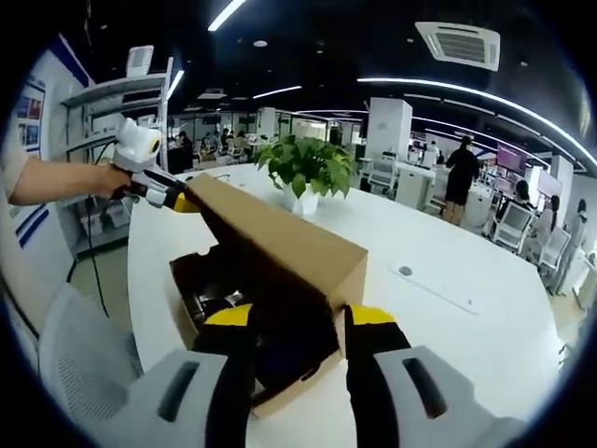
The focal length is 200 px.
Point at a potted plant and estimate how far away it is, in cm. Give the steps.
Position in the image: (313, 168)
Edges: (290, 135), (319, 195)
Span in the image = sqrt((319 - 290)^2 + (195 - 135)^2) = 67 px
Physical span ≈ 23.4 cm
Depth = focal length * physical span / span in the image = 200 * 23.4 / 67 = 69.9 cm
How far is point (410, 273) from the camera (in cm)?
45.1
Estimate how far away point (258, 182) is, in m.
1.17
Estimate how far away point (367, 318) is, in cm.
8.8
